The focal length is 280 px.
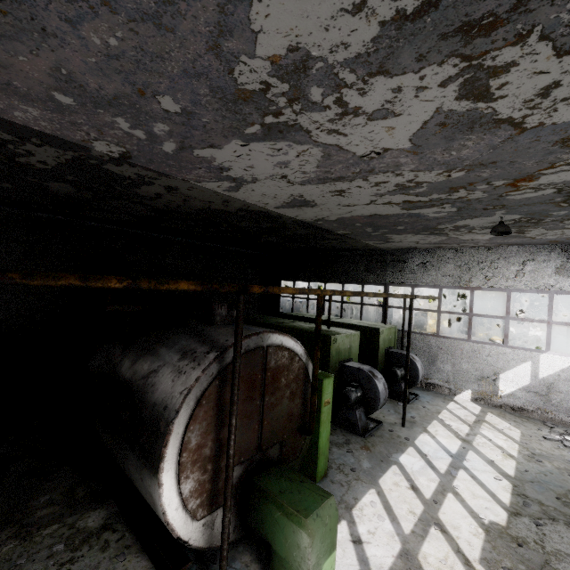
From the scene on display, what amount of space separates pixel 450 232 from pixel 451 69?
844 centimetres

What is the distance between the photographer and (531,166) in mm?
4879

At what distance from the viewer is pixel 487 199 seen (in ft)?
21.9

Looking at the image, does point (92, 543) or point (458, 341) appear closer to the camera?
point (92, 543)

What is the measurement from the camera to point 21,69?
131 inches

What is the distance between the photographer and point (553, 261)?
36.6ft

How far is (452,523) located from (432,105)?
7576 millimetres

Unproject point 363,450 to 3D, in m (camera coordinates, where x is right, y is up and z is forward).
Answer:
(2.28, -4.77, 8.23)

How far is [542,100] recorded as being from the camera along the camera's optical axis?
328cm

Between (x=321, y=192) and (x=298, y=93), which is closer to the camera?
(x=298, y=93)

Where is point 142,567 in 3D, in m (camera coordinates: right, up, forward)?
(-2.24, -4.46, 4.50)

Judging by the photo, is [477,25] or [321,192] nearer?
[477,25]

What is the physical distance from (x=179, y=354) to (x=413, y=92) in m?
5.00

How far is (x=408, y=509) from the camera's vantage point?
19.9ft

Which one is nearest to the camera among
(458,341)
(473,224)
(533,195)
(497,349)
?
(533,195)

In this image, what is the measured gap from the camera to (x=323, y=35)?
262 centimetres

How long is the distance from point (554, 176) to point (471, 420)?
917 cm

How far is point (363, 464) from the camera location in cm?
756

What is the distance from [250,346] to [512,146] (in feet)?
16.9

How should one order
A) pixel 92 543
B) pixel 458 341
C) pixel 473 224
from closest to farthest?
pixel 92 543 → pixel 473 224 → pixel 458 341

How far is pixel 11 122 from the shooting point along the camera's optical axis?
4.56 metres

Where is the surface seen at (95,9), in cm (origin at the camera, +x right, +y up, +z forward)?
(-167, 243, 251)

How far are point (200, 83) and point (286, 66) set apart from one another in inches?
42.0
